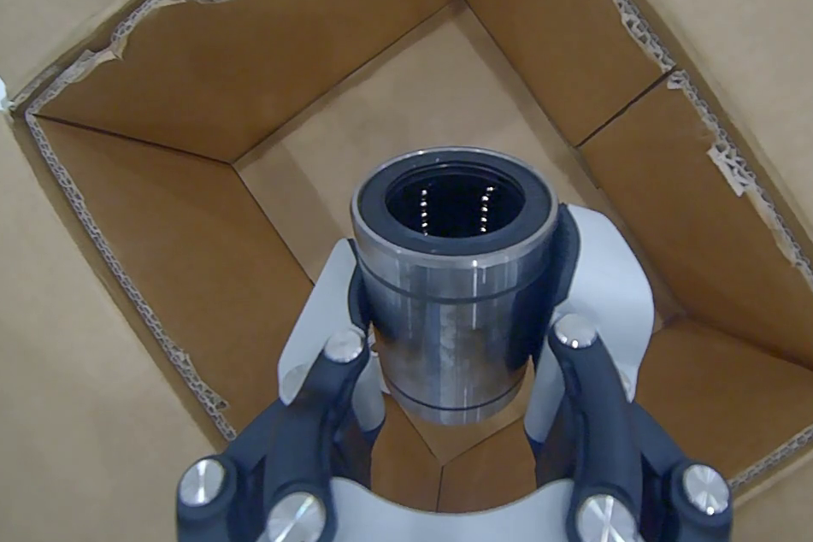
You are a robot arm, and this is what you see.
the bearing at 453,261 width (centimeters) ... 4
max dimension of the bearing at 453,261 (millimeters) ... 80
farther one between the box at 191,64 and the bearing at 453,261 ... box
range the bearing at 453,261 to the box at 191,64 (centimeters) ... 20
